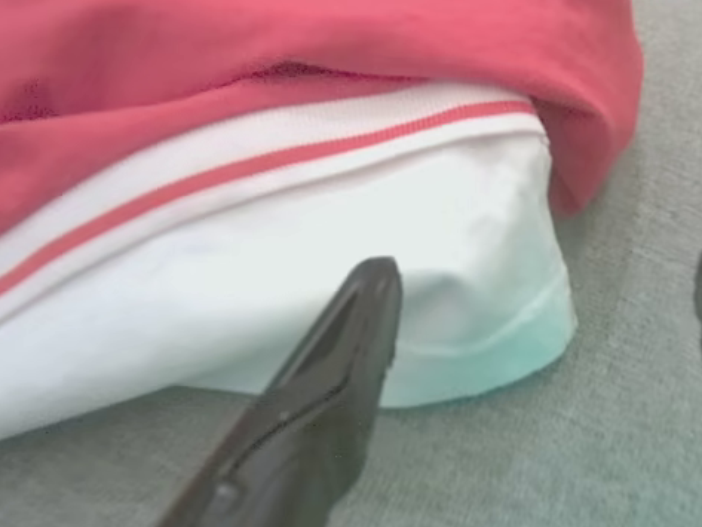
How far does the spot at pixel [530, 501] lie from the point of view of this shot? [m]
0.148
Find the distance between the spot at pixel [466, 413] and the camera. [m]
0.159
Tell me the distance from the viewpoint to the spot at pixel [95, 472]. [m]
0.156
